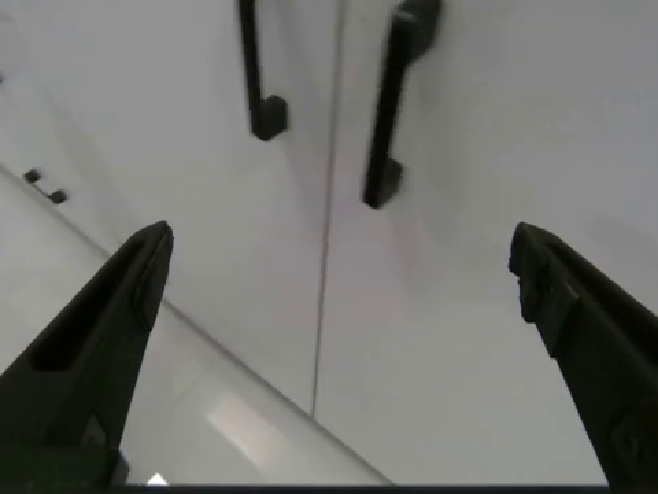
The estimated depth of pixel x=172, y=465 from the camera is twenty-seven inches.
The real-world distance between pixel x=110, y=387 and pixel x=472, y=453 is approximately fourteen inches.
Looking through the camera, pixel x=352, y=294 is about thirteen inches away.
